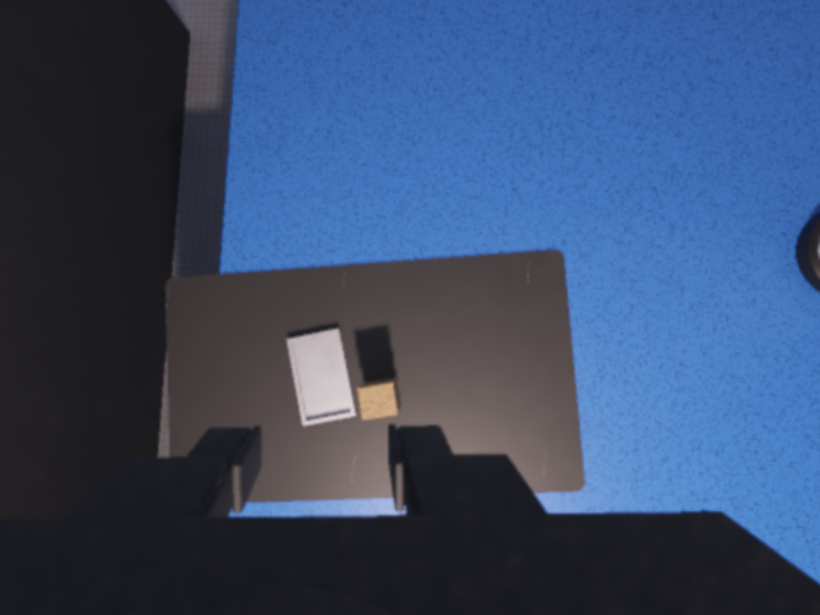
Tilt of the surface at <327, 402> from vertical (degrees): 90 degrees
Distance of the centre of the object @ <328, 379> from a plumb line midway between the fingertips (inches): 2.8 inches
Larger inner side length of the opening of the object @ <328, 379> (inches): 3.1 inches
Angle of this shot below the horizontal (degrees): 86 degrees
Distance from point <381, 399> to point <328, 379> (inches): 3.8 inches
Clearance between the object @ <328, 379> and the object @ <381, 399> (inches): 0.6 inches
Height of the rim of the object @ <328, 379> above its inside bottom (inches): 0.3 inches
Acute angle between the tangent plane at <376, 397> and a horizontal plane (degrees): 0 degrees
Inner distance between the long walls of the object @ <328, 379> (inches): 1.8 inches
